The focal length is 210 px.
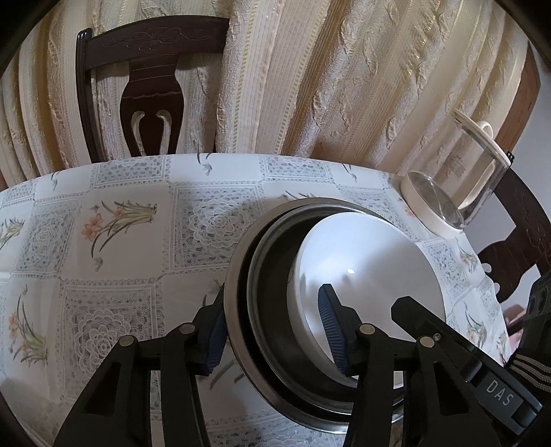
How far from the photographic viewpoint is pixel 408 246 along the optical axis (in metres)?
0.140

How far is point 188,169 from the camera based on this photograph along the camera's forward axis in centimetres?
20.5

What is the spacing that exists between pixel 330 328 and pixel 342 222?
73mm

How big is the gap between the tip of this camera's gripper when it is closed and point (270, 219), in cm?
4.3

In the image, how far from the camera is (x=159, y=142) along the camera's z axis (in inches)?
16.76

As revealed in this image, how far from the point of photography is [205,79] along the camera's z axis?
373 mm

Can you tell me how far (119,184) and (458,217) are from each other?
1.647 feet

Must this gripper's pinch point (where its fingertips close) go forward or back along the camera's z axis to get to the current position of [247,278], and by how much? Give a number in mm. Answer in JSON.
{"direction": "back", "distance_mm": 24}

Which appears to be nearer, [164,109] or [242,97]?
[242,97]

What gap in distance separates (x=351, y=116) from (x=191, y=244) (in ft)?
1.908

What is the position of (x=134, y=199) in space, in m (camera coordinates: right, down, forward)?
(-0.139, -0.033, 0.173)

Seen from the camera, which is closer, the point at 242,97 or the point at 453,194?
the point at 242,97

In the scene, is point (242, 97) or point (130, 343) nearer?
point (130, 343)

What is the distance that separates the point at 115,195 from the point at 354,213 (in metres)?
0.221

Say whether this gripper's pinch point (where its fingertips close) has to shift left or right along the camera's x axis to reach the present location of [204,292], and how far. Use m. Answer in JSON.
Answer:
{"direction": "left", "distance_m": 0.052}

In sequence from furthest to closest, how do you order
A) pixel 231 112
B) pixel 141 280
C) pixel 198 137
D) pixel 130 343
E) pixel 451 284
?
pixel 198 137 → pixel 231 112 → pixel 451 284 → pixel 141 280 → pixel 130 343

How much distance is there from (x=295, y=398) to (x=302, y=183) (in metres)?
0.219

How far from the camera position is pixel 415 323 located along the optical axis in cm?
9.6

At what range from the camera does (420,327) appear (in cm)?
9.2

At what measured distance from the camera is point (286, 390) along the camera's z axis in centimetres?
7.5

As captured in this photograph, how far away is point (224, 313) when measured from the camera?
0.305 feet

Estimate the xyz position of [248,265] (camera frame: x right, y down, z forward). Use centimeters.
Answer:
(-1.5, 1.7, 11.0)

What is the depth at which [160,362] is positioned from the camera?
6.2 cm

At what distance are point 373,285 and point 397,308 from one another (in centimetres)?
4.3

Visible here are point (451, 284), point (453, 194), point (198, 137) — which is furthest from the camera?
point (453, 194)

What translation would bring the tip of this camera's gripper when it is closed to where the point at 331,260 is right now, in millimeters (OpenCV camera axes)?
(41, -15, 20)

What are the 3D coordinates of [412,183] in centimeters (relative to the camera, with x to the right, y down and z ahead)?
(22.1, -8.0, 28.7)
